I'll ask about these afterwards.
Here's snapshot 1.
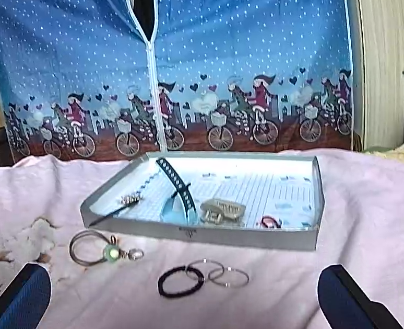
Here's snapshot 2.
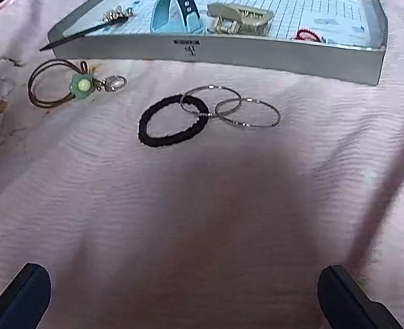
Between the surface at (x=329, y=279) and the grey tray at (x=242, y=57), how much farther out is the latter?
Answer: 159mm.
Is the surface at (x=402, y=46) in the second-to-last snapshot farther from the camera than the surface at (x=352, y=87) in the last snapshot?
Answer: Yep.
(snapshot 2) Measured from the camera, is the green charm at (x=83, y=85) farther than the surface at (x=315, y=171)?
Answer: Yep.
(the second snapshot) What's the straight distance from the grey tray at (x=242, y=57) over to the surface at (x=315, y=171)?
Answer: 126mm.
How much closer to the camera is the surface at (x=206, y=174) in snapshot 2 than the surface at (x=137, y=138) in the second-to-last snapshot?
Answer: 1054mm.
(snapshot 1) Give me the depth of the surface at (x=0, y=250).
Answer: 387mm.
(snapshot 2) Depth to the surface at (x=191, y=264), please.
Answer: 146mm.
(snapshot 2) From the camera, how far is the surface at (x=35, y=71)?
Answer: 309mm.
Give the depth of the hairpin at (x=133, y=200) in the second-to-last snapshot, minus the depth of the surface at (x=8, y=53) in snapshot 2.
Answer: 168mm.
